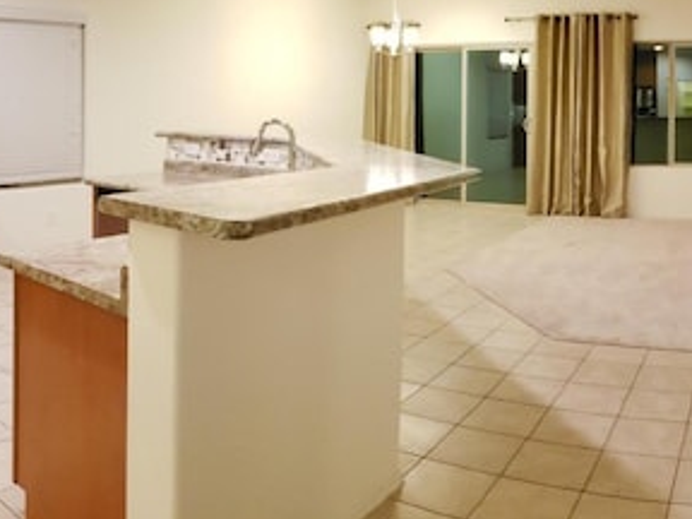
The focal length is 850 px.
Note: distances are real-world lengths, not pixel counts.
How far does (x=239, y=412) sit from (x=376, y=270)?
0.71 m

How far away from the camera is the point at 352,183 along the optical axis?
2.38 meters

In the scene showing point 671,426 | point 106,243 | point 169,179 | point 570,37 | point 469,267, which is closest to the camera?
point 106,243

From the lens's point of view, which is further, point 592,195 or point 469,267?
point 592,195

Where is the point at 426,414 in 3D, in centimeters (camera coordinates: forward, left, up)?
(357, -34, -64)

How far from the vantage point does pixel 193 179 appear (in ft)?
17.0

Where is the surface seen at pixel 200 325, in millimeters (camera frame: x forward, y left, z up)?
(1902, 317, -142)

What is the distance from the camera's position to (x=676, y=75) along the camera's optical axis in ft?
30.8

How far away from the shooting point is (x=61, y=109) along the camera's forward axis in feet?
22.7

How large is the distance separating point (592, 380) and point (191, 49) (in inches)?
211

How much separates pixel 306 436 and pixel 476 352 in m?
2.27

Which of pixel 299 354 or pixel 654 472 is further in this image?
pixel 654 472

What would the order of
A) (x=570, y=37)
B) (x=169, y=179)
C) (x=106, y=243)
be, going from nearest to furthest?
(x=106, y=243)
(x=169, y=179)
(x=570, y=37)

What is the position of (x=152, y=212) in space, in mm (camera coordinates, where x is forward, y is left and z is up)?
(1803, 403, 101)

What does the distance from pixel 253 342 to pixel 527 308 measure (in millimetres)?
3499

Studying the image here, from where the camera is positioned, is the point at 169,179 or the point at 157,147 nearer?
the point at 169,179

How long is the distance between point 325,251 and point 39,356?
87 cm

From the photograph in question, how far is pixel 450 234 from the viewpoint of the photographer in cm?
831

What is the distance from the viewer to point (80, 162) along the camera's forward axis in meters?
7.15

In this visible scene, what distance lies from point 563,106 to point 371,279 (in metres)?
7.45

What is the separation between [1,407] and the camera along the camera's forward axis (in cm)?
370

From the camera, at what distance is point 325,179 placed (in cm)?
246

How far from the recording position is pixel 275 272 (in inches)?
83.8
